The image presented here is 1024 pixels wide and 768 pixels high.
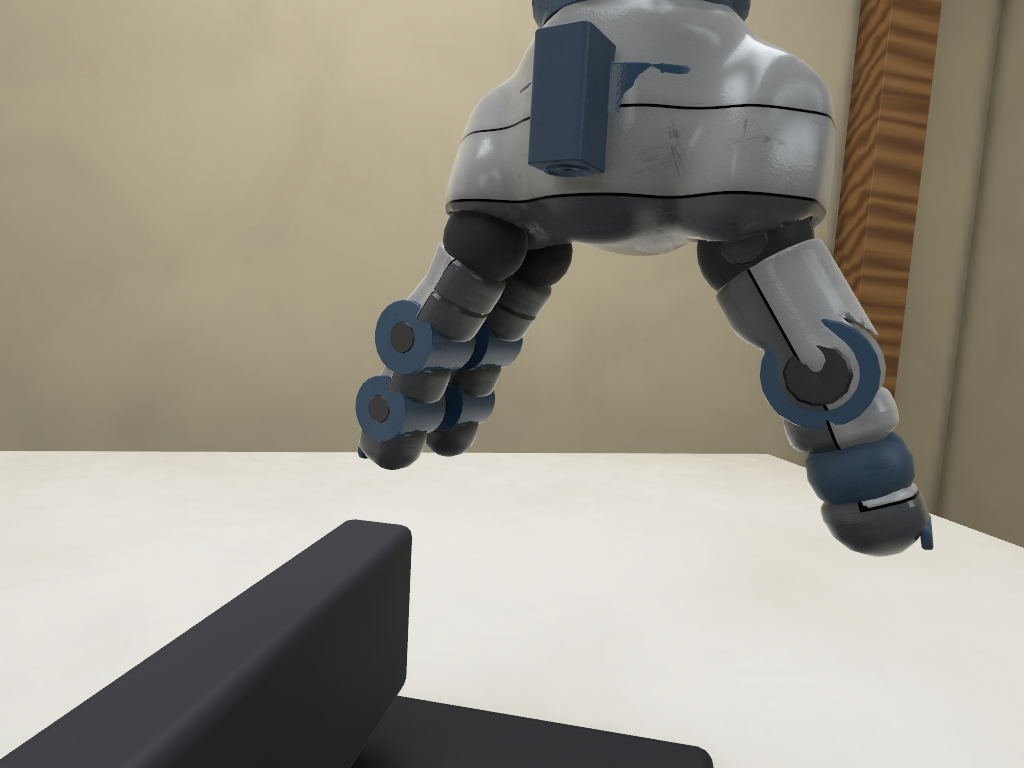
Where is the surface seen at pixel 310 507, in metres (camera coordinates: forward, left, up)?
(0.750, 0.225, -0.138)

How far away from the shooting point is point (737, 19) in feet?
0.55

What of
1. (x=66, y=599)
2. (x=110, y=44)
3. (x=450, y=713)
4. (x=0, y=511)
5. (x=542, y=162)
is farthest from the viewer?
(x=110, y=44)

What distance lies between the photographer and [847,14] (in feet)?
5.05

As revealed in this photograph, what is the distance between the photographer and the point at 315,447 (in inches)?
54.21

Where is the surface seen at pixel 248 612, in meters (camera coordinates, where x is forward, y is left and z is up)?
(0.215, 0.085, -0.073)

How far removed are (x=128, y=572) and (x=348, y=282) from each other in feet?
2.88

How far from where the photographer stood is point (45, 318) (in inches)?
48.60

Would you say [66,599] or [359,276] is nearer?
[66,599]

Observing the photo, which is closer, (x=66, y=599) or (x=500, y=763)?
(x=500, y=763)

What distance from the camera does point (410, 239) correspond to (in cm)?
137.1

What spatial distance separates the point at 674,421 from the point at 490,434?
43.8 centimetres

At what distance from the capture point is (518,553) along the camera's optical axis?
0.65 meters

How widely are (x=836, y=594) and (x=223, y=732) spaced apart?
56.0 cm

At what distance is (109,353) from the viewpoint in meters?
1.27

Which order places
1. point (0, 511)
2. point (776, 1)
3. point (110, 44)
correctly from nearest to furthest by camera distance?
point (0, 511) → point (110, 44) → point (776, 1)

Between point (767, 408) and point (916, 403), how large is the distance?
432 mm

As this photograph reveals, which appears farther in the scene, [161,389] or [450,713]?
[161,389]

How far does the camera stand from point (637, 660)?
457 millimetres

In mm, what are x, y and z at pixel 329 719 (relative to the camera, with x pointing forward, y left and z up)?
(234, 64, -117)

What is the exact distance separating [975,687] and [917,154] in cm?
142.3

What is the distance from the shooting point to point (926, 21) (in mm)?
1478

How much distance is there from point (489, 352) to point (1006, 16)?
2040mm
